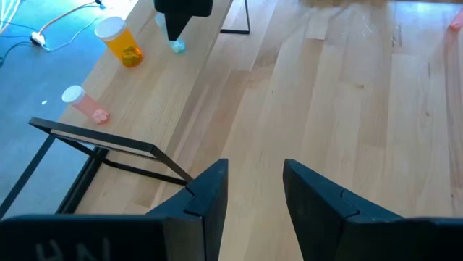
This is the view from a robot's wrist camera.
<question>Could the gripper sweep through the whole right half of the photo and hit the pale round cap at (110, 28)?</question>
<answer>No.</answer>
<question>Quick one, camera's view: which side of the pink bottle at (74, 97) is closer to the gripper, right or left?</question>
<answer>Right.</answer>
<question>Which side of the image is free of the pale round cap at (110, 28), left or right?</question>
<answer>Right.</answer>
